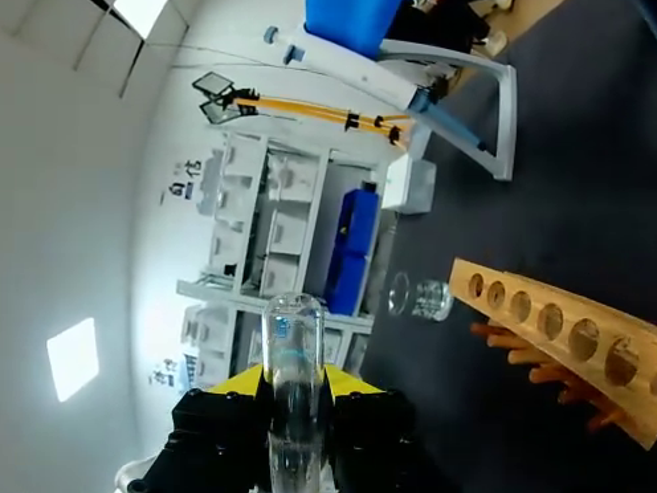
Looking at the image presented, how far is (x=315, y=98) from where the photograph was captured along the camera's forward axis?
2.23 m

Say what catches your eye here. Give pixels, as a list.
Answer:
- rack [568,341]
- small glass beaker [421,298]
- tube [293,355]

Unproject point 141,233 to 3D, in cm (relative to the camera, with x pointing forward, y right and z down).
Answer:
(224.6, -177.8, -15.1)

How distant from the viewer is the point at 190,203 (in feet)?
7.43

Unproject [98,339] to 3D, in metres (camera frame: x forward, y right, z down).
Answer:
(1.825, -2.100, 0.838)

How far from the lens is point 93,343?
1688 mm

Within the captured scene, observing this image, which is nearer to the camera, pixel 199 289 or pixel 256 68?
pixel 199 289

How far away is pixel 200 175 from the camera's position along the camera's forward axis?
2.25 m

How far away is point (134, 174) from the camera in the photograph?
2.09m

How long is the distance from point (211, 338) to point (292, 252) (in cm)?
92.8

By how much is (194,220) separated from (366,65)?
2.41 metres

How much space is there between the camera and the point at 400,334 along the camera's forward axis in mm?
539

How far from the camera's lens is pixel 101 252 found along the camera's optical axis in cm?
180.4

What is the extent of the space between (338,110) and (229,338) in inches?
71.11

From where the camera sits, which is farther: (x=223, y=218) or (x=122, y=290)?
(x=122, y=290)

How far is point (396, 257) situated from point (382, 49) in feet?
1.62

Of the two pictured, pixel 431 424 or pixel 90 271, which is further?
pixel 90 271

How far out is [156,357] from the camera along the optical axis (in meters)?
2.37
